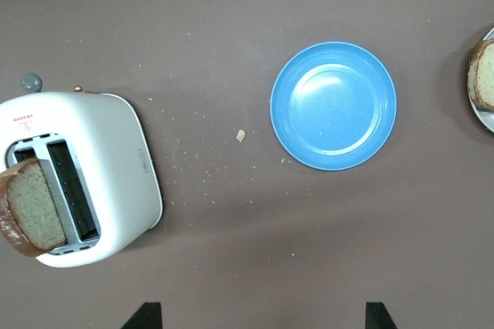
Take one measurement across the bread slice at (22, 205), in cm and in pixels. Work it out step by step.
Actual span ≈ 10.2 cm
Opposite edges: (9, 168), (40, 253)
Span in the image = sqrt((40 - 9)^2 + (253 - 168)^2) = 90 px
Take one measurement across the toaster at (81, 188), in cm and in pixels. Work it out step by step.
Actual span ≈ 21.3 cm
Opposite edges: (54, 92), (102, 258)
Span in the image = sqrt((102 - 54)^2 + (258 - 92)^2) = 173 px
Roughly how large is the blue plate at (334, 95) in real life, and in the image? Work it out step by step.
Actual span ≈ 20.0 cm
Opposite edges: (333, 42), (333, 170)
Span in the image = 170 - 42 = 128 px
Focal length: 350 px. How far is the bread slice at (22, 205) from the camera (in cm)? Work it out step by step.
Distance from the camera = focal length * actual span / span in the image = 350 * 10.2 / 90 = 39.7 cm
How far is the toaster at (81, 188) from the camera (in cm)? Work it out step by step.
Distance from the camera = focal length * actual span / span in the image = 350 * 21.3 / 173 = 43.1 cm
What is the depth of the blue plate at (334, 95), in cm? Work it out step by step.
Distance from the camera = focal length * actual span / span in the image = 350 * 20.0 / 128 = 54.7 cm
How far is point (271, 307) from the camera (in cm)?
63.0
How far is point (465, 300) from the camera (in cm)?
62.7
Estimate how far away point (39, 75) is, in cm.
55.4
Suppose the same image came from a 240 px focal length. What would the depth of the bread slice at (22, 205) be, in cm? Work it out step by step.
Distance from the camera = focal length * actual span / span in the image = 240 * 10.2 / 90 = 27.2 cm
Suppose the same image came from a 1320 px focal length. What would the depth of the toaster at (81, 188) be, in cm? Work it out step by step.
Distance from the camera = focal length * actual span / span in the image = 1320 * 21.3 / 173 = 162.5 cm
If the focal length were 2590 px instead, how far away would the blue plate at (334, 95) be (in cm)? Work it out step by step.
Distance from the camera = focal length * actual span / span in the image = 2590 * 20.0 / 128 = 404.7 cm
